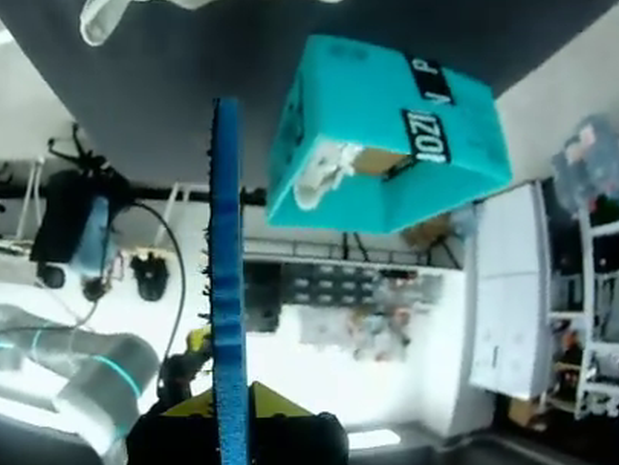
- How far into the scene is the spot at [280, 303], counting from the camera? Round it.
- 268 centimeters
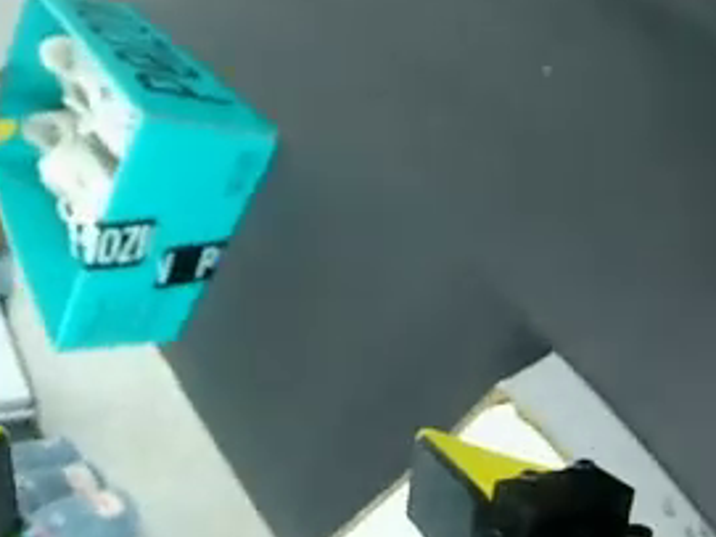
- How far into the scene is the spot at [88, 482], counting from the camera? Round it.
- 214 centimeters
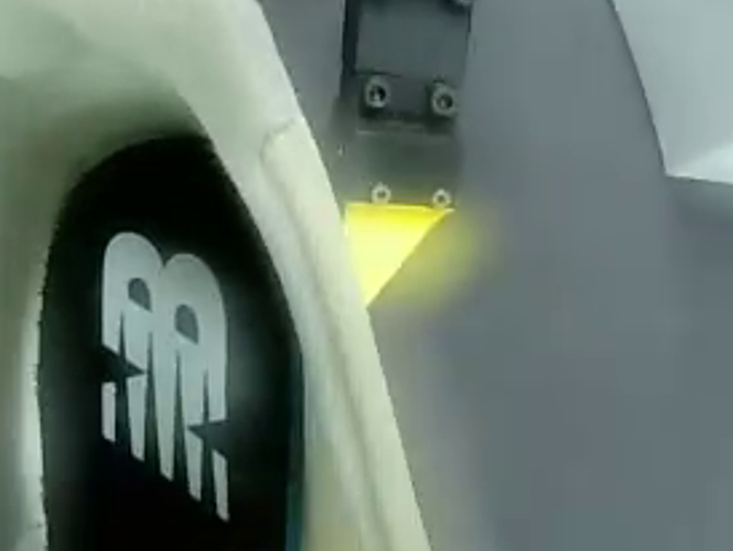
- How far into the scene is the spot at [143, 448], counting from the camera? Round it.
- 11 centimeters
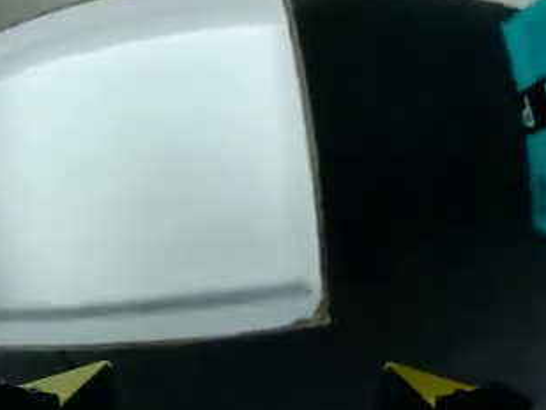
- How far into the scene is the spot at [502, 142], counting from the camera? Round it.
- 40 centimeters
